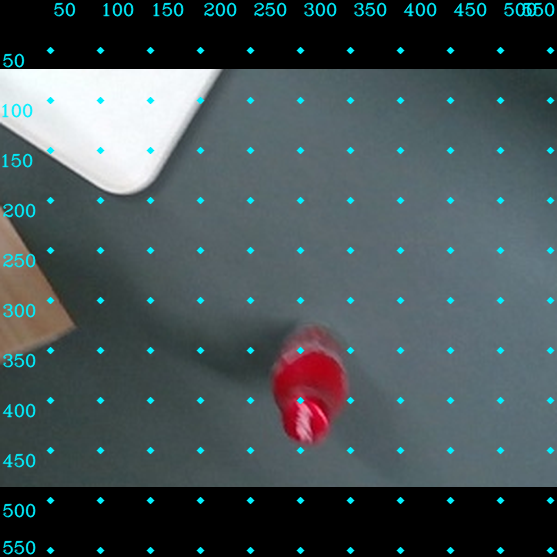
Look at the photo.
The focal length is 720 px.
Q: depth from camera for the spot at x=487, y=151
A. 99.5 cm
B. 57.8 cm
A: B.
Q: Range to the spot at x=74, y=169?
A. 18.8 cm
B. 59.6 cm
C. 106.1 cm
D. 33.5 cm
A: B.
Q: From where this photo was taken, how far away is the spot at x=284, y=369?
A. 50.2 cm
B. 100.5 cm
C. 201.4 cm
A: A.
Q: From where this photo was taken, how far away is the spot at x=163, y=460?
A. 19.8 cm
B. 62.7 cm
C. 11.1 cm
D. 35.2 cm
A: B.
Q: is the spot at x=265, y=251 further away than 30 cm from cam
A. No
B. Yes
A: B.
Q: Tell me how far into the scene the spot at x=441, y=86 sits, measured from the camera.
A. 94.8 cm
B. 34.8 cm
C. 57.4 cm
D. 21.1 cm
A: C.
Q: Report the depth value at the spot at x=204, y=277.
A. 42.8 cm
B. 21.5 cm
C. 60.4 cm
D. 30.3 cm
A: C.
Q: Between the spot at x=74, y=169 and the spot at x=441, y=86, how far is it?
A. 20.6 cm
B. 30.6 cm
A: B.
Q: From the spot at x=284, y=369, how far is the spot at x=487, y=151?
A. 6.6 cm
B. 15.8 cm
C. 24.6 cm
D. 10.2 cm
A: C.
